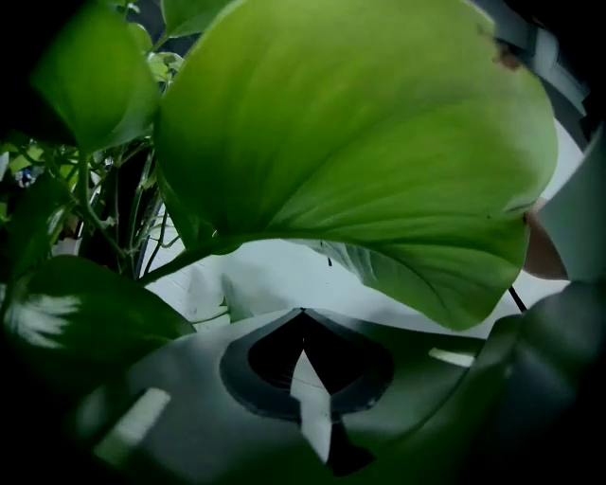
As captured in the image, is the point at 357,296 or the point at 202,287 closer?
the point at 357,296

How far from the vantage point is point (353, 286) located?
0.262 meters

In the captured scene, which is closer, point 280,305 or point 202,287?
point 280,305

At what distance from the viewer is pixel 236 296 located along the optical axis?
1.199 ft

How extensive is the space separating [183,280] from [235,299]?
37.3 cm

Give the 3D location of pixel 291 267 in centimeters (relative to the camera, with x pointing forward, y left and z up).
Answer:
(32.8, 2.8, -6.2)

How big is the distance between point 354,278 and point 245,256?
0.300m

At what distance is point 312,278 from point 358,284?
95mm

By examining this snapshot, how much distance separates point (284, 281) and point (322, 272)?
0.305 ft

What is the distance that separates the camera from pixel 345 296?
0.262 m

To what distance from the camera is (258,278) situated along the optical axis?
13.99 inches

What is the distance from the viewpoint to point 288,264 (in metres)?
0.334

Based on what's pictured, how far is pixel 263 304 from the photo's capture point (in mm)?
324

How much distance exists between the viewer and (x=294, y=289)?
1.011 ft

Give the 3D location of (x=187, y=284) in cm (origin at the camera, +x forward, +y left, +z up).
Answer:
(48.9, 47.9, -18.2)

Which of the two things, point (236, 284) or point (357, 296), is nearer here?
point (357, 296)

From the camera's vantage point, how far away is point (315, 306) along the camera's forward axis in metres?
0.278

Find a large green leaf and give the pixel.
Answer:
(360,142)
